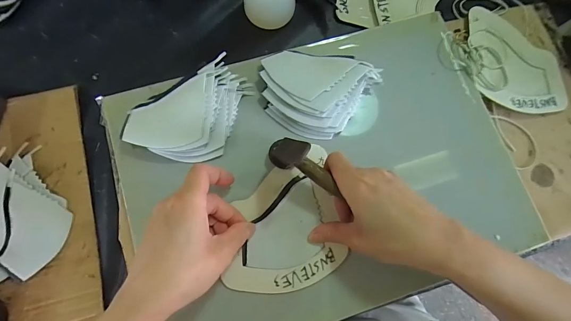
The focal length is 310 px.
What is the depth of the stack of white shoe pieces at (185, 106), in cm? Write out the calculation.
Edge pixels: (136, 145), (246, 78)
Physical size ≈ 13.4 cm
Size in pixels = √((246 − 136)² + (145 − 78)²) = 129 px
Distance from the camera = focal length × physical size / size in pixels = 310 × 13.4 / 129 = 32.2 cm
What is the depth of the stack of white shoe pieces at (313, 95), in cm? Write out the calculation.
Edge pixels: (261, 79), (382, 79)
Physical size ≈ 12.8 cm
Size in pixels = 382 − 261 = 121 px
Distance from the camera = focal length × physical size / size in pixels = 310 × 12.8 / 121 = 32.8 cm
